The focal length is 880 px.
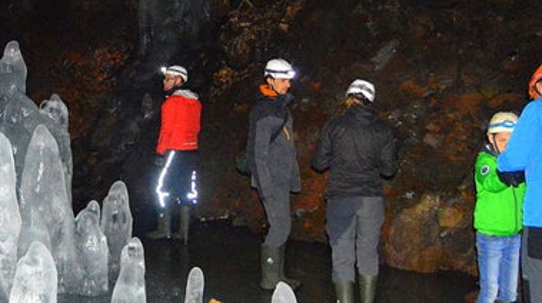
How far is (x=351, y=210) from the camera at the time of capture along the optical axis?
7.86m

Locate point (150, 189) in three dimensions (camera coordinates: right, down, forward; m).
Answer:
(-2.09, 0.66, 15.17)

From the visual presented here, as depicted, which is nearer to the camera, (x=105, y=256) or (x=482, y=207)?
(x=482, y=207)

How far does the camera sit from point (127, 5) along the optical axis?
56.2ft

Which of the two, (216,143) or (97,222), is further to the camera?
(216,143)

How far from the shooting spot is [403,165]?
478 inches

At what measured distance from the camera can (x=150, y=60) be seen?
16751 millimetres

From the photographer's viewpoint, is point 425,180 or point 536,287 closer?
point 536,287

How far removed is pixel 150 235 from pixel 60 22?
687 cm

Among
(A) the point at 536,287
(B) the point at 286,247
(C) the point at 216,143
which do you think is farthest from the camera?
(C) the point at 216,143

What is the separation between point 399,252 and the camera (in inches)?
429

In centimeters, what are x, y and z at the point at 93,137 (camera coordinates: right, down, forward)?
(-321, -26, 1567)

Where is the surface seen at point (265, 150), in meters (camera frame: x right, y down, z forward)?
(-0.06, -0.01, 8.70)

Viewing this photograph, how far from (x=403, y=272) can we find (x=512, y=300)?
11.2 feet

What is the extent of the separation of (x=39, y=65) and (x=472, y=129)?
8.38m

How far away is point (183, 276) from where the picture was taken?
9.48 metres

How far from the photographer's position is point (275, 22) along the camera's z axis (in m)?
16.2

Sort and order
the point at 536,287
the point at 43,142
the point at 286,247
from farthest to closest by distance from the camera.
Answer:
the point at 286,247, the point at 43,142, the point at 536,287

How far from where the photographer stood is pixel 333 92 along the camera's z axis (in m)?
14.0

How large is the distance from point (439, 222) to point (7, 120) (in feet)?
17.3

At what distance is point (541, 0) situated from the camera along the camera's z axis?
13.7 meters

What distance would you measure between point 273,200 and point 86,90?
27.0 feet

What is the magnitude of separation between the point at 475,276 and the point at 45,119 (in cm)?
521
